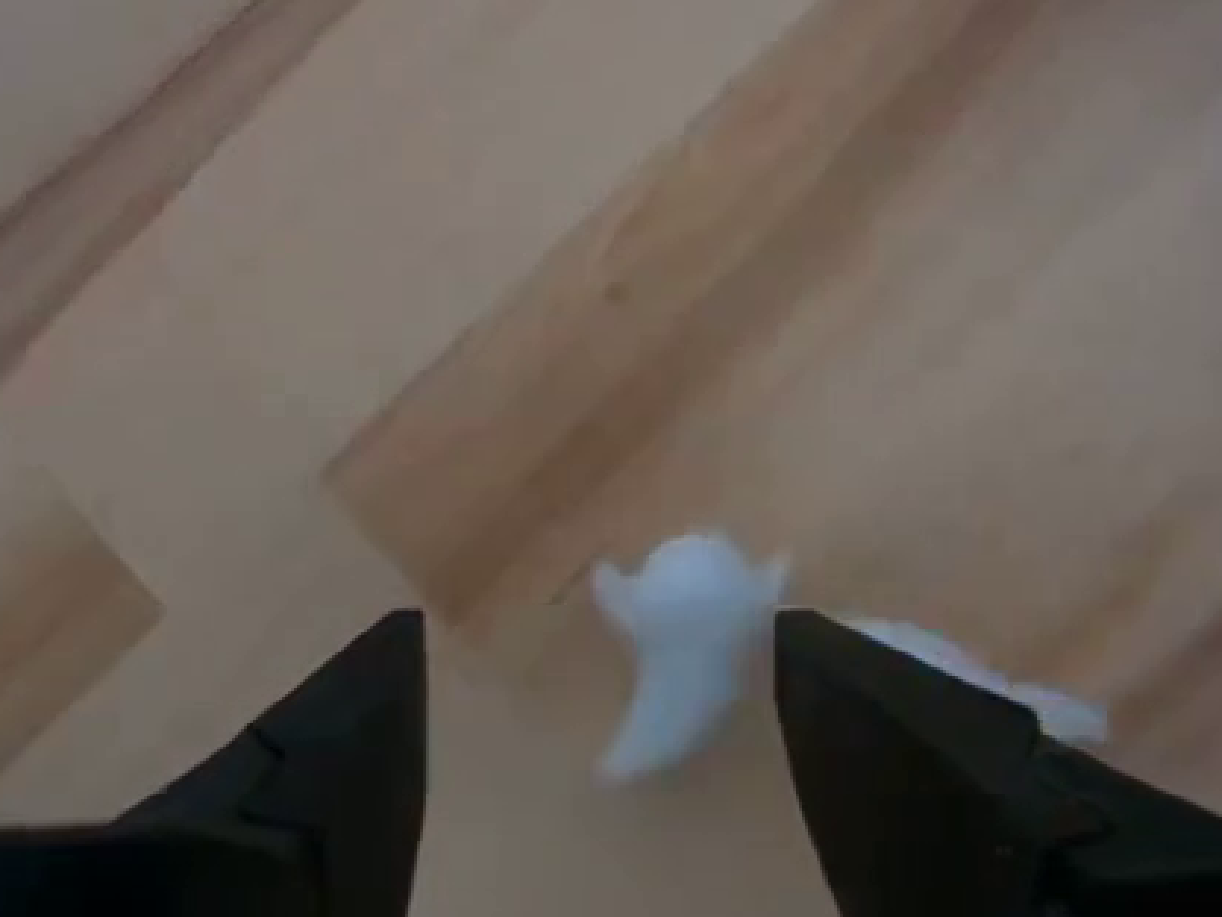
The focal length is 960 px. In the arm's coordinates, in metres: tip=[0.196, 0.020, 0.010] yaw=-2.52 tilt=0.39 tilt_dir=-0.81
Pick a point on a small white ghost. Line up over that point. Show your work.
Small white ghost: at (691, 609)
Spot straight below the gripper: (632, 627)
Offset right in the image ≈ 0.008 m
Offset up in the image ≈ 0.003 m
Image right, in the arm's axes = (cos(yaw), sin(yaw)) = (cos(-2.52), sin(-2.52)) = (-0.813, -0.582)
Image up, in the arm's axes = (-sin(yaw), cos(yaw)) = (0.582, -0.813)
Move = offset right * image right + offset up * image up = 0.008 * (-0.813, -0.582) + 0.003 * (0.582, -0.813) = (-0.005, -0.007) m
Target = tip + move = (0.196, 0.020) + (-0.005, -0.007) = (0.191, 0.013) m
Length of the move = sqrt((-0.005)^2 + (-0.007)^2) = 0.009 m
Lined up before the move (within 0.02 m)? 0.009 < 0.02, so yes
